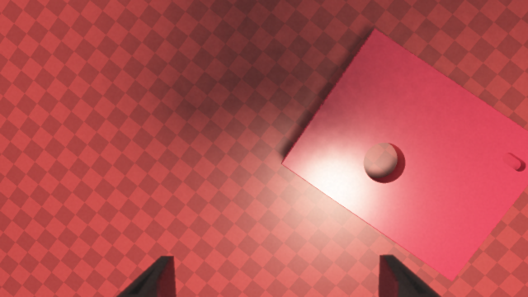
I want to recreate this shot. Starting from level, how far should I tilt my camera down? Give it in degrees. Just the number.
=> 83
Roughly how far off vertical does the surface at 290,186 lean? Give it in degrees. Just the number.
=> 90
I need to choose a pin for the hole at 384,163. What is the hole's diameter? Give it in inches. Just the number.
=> 1
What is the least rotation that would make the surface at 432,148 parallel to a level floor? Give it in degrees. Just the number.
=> 0
